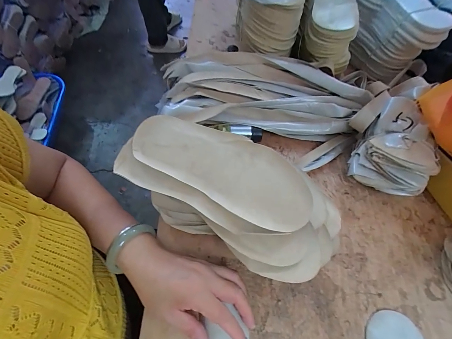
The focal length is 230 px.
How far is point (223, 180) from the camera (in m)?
0.281
